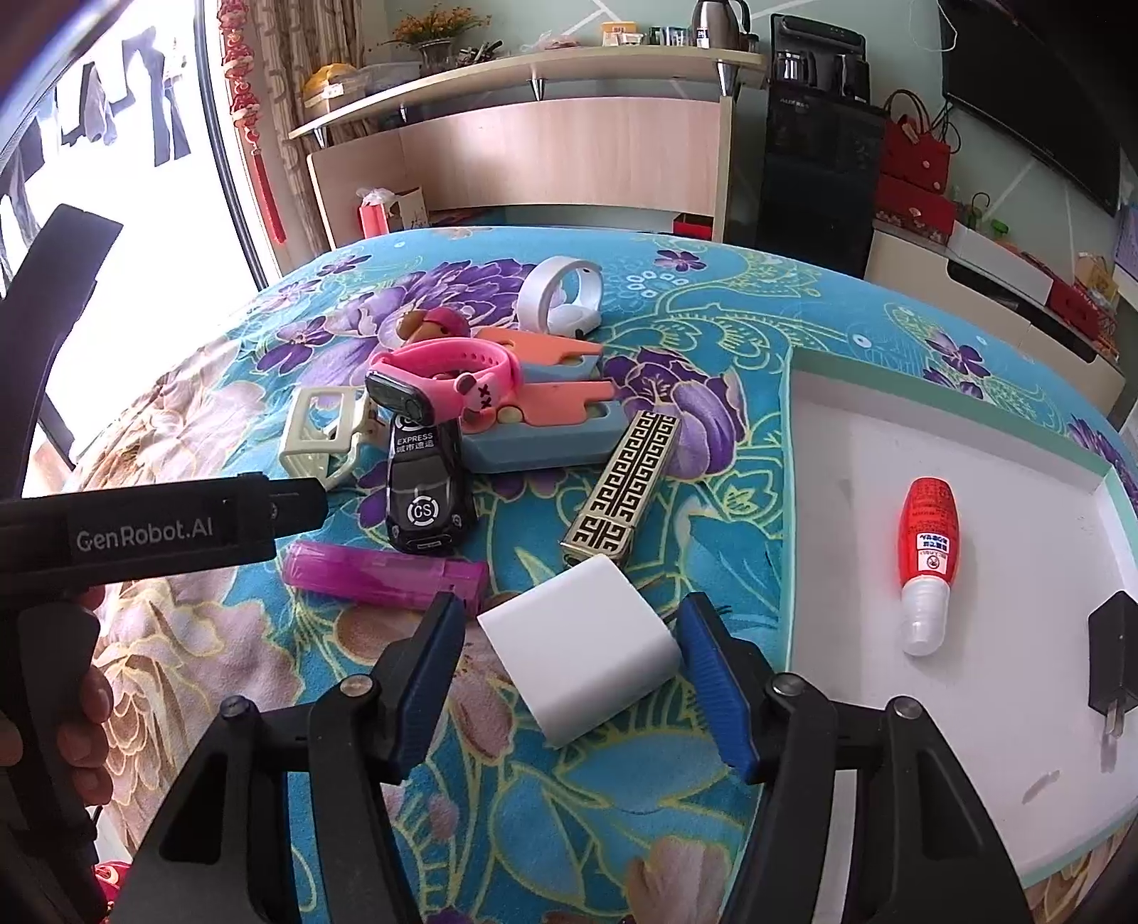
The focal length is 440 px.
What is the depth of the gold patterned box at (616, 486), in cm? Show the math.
Real span ~ 2.0 cm
Opposite edges: (599, 478), (648, 503)
Apparent span = sqrt((648 - 599)**2 + (503 - 478)**2) = 55 px
Distance = focal length * real span / apparent span = 440 * 2.0 / 55 = 16.0 cm
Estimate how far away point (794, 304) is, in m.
0.27
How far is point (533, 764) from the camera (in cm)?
10.7
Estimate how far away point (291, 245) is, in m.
1.11
